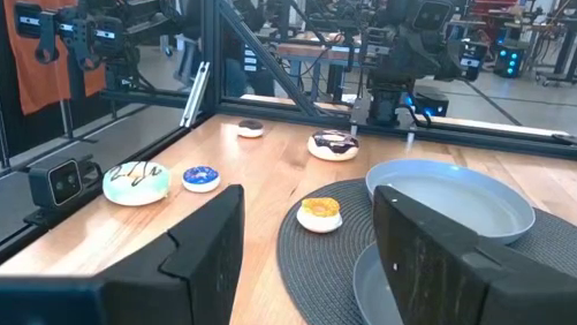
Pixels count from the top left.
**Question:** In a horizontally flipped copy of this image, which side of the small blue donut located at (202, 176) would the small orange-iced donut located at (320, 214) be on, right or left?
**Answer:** Left

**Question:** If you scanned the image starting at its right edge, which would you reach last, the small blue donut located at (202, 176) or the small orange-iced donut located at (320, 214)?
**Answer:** The small blue donut

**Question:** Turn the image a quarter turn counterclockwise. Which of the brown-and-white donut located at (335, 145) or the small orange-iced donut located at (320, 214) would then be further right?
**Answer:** The small orange-iced donut

